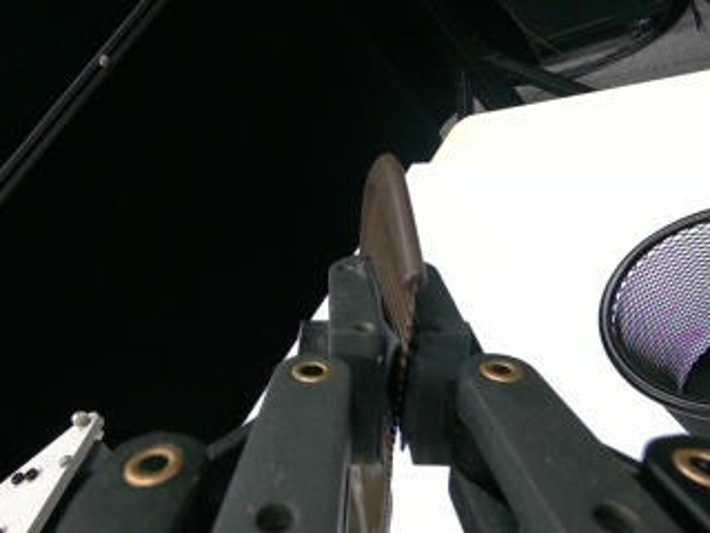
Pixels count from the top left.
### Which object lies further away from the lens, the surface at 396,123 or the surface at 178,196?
surface at 396,123

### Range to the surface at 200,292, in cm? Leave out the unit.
121.0

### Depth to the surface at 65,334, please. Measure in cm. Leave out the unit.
106.1

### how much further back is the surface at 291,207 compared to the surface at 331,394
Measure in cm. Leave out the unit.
125.7

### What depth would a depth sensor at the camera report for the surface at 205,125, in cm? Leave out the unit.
115.8

